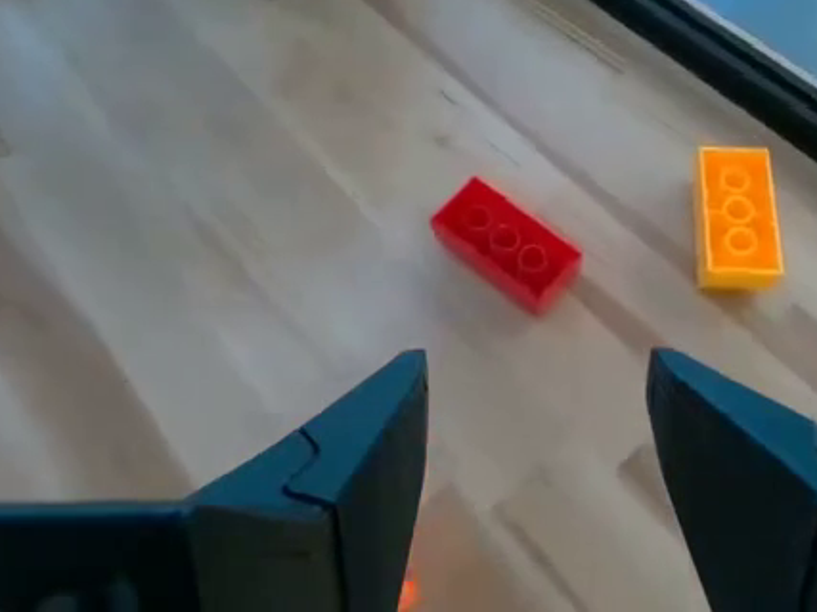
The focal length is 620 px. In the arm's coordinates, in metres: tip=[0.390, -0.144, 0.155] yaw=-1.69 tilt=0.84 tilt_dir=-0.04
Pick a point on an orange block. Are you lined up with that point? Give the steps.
Orange block: at (737, 217)
Where the gripper would land if lowered straight down: (546, 499)
Gap right in the picture ≈ 0.092 m
Gap up in the picture ≈ 0.118 m
Picture right, in the arm's axes = (cos(yaw), sin(yaw)) = (cos(-1.69), sin(-1.69)) = (-0.119, -0.993)
Picture up, in the arm's axes = (-sin(yaw), cos(yaw)) = (0.993, -0.119)
Move = gap right × picture right + gap up × picture up = 0.092 × (-0.119, -0.993) + 0.118 × (0.993, -0.119) = (0.106, -0.105) m
Target = tip + move = (0.390, -0.144) + (0.106, -0.105) = (0.496, -0.249) m
Distance to move = √(0.106² + (-0.105)²) = 0.149 m
Lined up (within 0.02 m)? 0.149 ≥ 0.02, so no
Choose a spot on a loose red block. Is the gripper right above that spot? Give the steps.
Loose red block: at (509, 241)
Where the gripper would land if lowered straight down: (546, 499)
Gap right in the picture ≈ -0.012 m
Gap up in the picture ≈ 0.109 m
Picture right, in the arm's axes = (cos(yaw), sin(yaw)) = (cos(-1.69), sin(-1.69)) = (-0.119, -0.993)
Picture up, in the arm's axes = (-sin(yaw), cos(yaw)) = (0.993, -0.119)
Move = gap right × picture right + gap up × picture up = -0.012 × (-0.119, -0.993) + 0.109 × (0.993, -0.119) = (0.110, -0.001) m
Target = tip + move = (0.390, -0.144) + (0.110, -0.001) = (0.500, -0.145) m
Distance to move = √(0.110² + (-0.001)²) = 0.110 m
Lined up (within 0.02 m)? 0.110 ≥ 0.02, so no
